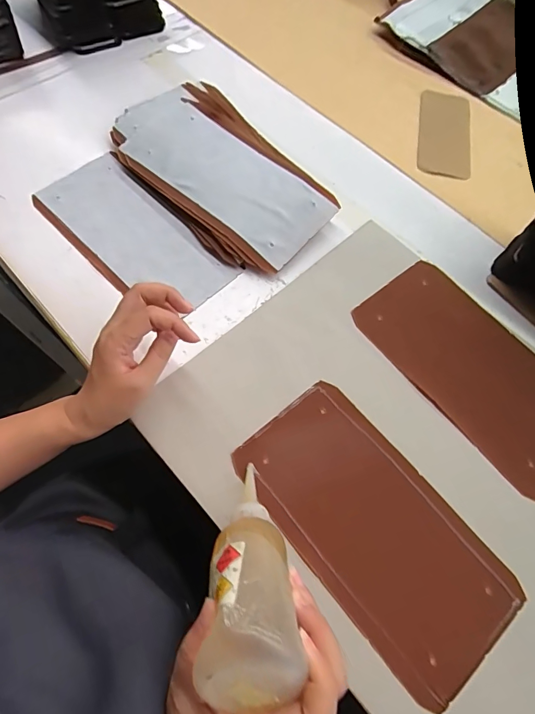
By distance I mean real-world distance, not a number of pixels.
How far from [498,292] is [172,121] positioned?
446mm

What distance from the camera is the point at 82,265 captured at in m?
0.451

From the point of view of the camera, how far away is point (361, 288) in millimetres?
458

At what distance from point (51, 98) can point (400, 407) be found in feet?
1.998

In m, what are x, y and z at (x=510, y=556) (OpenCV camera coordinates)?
(0.212, 0.174, 0.354)

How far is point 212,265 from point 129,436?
27.4cm

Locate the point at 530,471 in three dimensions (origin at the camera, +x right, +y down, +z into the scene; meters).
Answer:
(0.248, 0.108, 0.383)

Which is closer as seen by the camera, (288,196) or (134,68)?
(288,196)

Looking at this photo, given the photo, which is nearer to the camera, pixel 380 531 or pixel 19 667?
pixel 19 667

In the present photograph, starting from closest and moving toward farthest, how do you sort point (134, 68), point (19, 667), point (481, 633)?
point (19, 667) < point (481, 633) < point (134, 68)

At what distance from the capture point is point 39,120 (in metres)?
0.538

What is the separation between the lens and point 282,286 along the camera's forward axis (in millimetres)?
457

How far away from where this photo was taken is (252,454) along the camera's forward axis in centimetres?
37.9

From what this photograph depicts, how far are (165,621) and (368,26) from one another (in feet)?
2.793

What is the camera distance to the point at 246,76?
59.8 cm

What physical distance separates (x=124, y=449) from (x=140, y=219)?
0.306m

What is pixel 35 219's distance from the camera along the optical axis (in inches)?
18.74

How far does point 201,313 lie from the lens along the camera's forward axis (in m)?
0.434

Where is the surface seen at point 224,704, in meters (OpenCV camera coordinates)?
(-0.024, 0.192, 0.224)

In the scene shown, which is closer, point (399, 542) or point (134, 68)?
point (399, 542)

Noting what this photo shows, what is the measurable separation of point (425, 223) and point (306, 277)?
7.09 inches

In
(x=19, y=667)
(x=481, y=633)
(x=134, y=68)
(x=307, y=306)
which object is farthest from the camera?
(x=134, y=68)

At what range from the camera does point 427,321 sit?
0.445 meters
